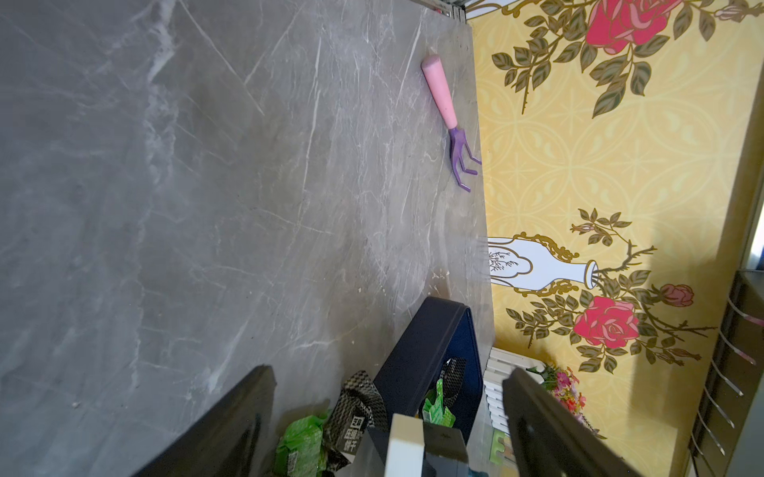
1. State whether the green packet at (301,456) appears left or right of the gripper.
Left, judging by the image.
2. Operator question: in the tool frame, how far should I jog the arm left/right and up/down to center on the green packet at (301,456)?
Move 65 mm left and 155 mm down.
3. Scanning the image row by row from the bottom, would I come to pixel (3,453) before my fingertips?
Yes.
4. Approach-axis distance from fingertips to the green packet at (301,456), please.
The green packet at (301,456): 50 mm.
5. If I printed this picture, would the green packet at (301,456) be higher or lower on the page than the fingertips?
In the picture, the green packet at (301,456) appears lower than the fingertips.
